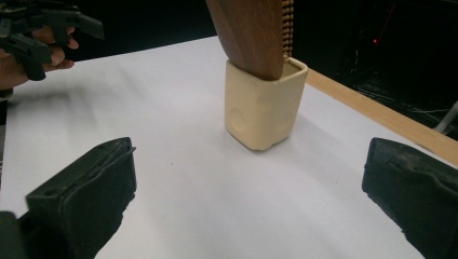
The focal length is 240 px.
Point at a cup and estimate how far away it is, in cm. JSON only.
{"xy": [264, 101], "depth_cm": 26.5}
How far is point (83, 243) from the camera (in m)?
0.060
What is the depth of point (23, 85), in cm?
42.9
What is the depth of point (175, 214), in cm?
24.7
